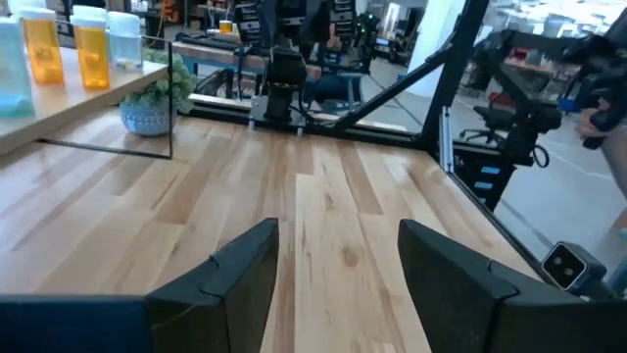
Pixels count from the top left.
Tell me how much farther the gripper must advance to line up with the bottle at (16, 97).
approx. 128 millimeters
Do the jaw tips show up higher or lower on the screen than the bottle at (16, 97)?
lower
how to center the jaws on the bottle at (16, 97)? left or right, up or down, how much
left by 219 millimeters, up by 34 millimeters
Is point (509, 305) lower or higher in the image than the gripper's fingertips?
lower
